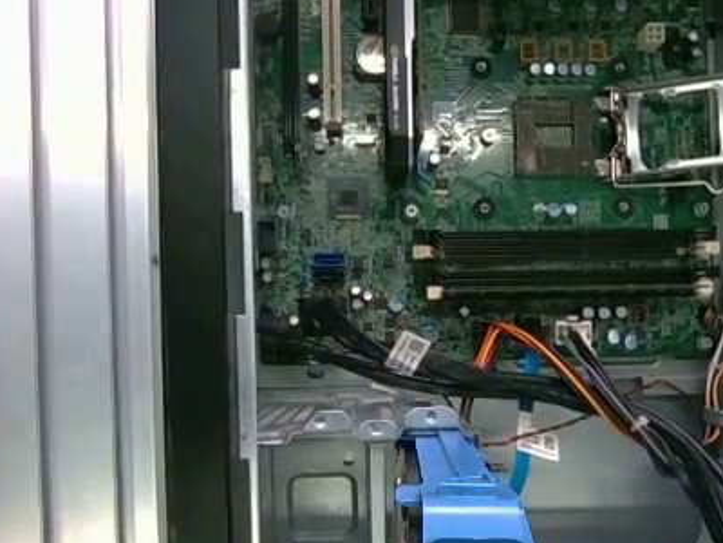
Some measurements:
Which is closer to where the photo was taken from, the surface at (651, 201) or the surface at (662, 426)?
The surface at (662, 426).
Which is closer to where the photo was taken from, the surface at (373, 82) or the surface at (660, 457)?
The surface at (660, 457).
does the surface at (689, 11) sit further than 67 cm away from the lens
Return a boolean.
False
What's the length of the vector from the surface at (651, 201) to the surface at (376, 482)?
21.1 cm.
Let me know the depth of the surface at (67, 95).
40.8 cm.
